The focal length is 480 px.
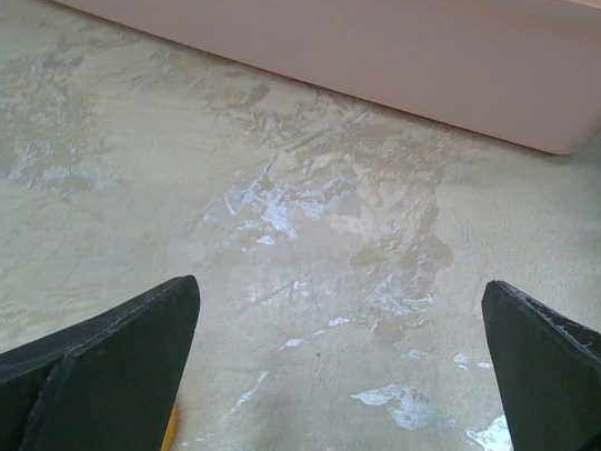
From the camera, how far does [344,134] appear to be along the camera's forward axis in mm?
262

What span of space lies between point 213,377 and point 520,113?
184mm

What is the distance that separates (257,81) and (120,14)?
0.306ft

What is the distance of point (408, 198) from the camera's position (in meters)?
0.240

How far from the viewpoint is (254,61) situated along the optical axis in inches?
10.84

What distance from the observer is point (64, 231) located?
26.1 cm

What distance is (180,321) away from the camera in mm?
141

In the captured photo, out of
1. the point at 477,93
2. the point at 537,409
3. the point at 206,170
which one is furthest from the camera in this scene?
the point at 206,170

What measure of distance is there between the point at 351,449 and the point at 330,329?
1.98 inches

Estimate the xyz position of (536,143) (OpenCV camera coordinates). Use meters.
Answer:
(0.119, -0.041, 0.227)

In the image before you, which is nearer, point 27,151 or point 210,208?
point 210,208

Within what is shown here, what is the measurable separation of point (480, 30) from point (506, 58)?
1.7 centimetres

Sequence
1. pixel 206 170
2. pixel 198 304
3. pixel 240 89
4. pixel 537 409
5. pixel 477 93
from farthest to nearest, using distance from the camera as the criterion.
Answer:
1. pixel 240 89
2. pixel 206 170
3. pixel 477 93
4. pixel 198 304
5. pixel 537 409

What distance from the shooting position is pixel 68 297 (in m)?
0.245

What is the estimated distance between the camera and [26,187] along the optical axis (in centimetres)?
27.7

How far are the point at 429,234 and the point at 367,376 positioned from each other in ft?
0.241

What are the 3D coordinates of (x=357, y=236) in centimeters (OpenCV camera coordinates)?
(2.9, 0.5, 23.6)

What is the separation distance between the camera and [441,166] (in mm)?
245

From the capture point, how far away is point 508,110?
8.38 inches

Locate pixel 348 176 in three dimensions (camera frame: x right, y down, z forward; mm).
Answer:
(26, -26, 251)

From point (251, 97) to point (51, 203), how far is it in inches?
4.76

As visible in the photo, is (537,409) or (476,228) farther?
(476,228)
